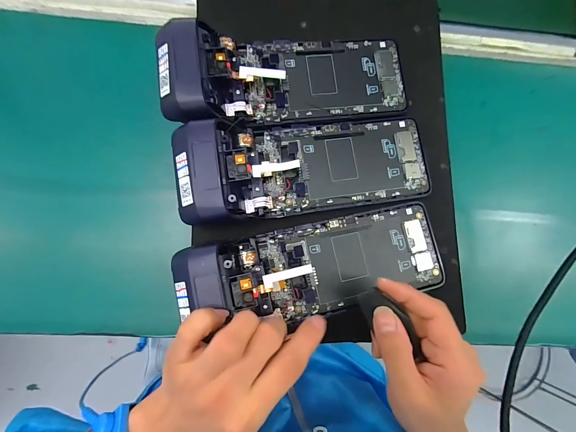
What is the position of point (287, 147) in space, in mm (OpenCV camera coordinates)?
(0, -61, 247)

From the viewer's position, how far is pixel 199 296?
19.4cm

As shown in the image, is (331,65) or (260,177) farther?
(331,65)

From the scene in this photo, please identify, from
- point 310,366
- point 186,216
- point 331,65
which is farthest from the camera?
point 310,366

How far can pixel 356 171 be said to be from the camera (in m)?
0.257

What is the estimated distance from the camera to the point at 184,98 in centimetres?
21.1

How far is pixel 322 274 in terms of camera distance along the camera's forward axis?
242 millimetres

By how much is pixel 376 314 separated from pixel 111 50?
1.793ft

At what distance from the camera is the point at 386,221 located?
0.832 ft

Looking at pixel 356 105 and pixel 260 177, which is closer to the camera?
pixel 260 177

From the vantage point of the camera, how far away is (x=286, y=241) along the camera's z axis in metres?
0.243

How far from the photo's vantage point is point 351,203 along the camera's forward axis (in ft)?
0.829

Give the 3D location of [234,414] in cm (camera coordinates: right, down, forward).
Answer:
(-3.0, 11.4, 15.9)

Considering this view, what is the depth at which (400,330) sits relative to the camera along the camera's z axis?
193 mm

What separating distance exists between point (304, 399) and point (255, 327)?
0.651 ft

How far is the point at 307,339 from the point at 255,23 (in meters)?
0.313

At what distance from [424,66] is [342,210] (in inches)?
6.87

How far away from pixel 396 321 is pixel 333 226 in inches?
3.59

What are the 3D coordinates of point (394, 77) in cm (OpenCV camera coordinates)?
(10.3, -13.5, 26.9)

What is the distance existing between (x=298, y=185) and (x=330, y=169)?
0.036m

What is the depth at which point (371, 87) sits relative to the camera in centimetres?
26.8

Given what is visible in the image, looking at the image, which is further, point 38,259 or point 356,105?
point 38,259

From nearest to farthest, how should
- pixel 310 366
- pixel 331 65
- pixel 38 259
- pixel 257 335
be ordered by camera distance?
pixel 257 335 → pixel 331 65 → pixel 310 366 → pixel 38 259
